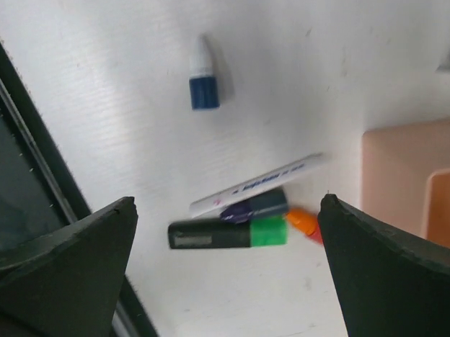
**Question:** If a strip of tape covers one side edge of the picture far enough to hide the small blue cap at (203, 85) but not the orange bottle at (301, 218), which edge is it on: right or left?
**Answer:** left

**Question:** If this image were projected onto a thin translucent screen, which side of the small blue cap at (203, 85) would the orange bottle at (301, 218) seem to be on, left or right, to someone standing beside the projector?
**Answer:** right

